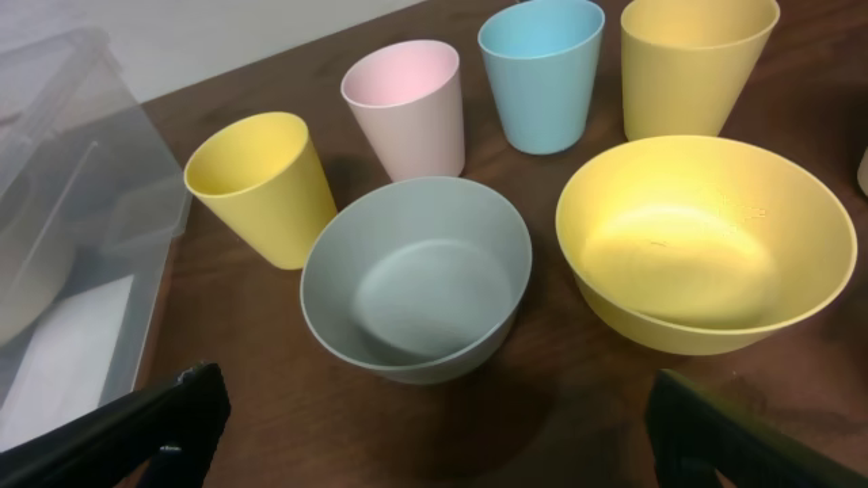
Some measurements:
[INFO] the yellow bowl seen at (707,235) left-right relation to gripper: right
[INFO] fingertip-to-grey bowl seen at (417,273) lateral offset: 9 millimeters left
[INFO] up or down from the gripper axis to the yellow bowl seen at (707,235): down
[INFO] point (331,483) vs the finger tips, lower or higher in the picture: lower
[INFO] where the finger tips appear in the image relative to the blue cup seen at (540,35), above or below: below
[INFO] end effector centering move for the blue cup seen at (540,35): 74 millimeters right and 75 millimeters up
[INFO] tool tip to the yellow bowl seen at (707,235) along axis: 152 millimeters
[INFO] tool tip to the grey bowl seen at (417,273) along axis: 169 millimeters
